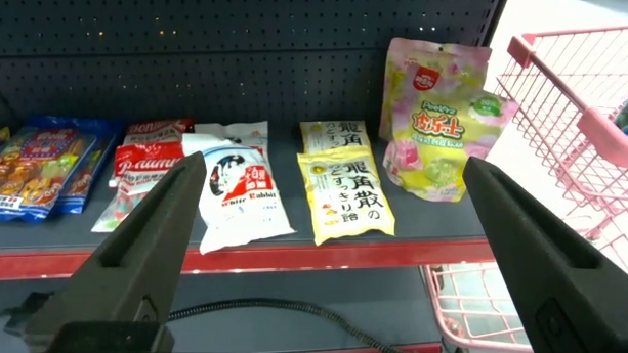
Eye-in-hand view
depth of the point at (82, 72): 58.7 centimetres
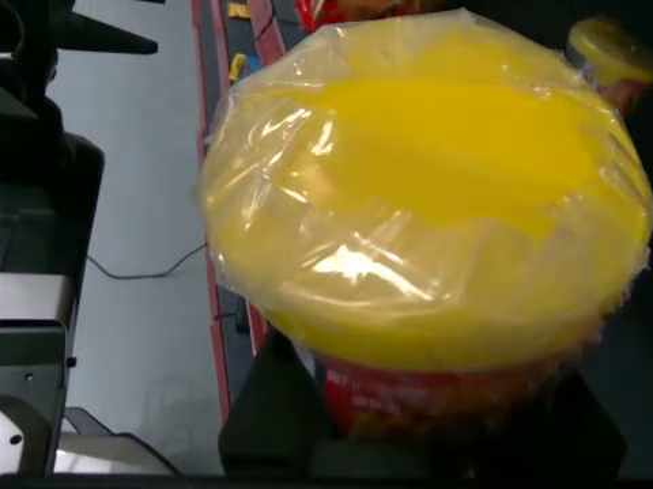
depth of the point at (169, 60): 202.0 centimetres
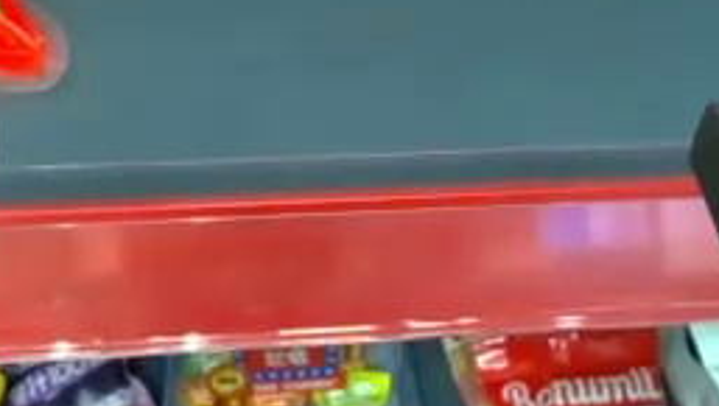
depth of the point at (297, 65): 25.6 centimetres
